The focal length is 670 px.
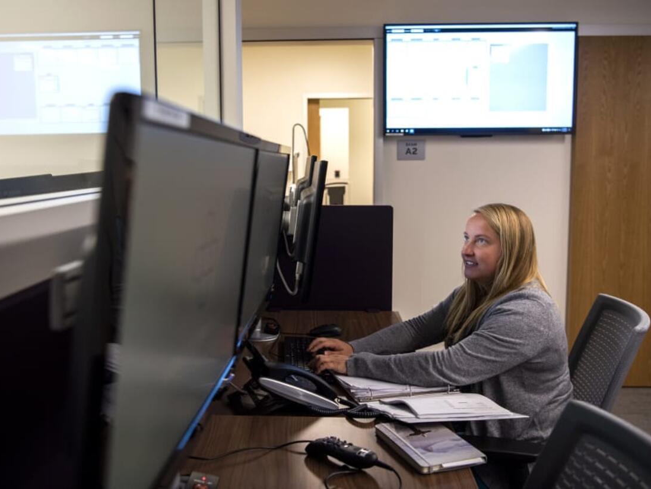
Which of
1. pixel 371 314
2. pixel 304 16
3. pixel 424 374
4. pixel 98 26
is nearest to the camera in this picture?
pixel 424 374

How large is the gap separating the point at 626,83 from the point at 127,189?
396 cm

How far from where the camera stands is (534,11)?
3825mm

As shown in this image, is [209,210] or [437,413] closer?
[209,210]

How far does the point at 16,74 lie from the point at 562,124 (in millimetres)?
3060

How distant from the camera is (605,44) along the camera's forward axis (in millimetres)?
3821

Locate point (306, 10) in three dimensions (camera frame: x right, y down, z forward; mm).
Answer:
(-109, -1339, 3829)

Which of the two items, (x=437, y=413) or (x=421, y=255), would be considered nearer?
(x=437, y=413)

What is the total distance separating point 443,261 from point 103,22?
2453 millimetres

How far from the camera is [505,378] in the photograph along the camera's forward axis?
1747mm

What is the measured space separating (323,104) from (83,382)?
782 centimetres

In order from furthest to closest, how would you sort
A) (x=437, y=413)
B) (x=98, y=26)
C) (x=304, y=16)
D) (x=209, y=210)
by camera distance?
(x=304, y=16) > (x=98, y=26) > (x=437, y=413) > (x=209, y=210)

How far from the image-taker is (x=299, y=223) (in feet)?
6.31

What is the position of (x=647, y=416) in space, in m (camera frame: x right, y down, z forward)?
(1.73, 0.92, 3.56)

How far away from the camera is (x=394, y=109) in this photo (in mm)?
3830

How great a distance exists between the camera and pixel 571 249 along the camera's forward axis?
3.95 meters

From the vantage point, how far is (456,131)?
3845mm

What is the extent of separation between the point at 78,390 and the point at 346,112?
775cm

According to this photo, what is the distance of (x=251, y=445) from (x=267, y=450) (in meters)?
0.04

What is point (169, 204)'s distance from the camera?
0.60m

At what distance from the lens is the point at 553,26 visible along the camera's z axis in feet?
12.4

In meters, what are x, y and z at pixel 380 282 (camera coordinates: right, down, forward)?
(0.22, 0.15, 2.61)

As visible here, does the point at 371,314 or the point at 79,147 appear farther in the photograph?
the point at 371,314
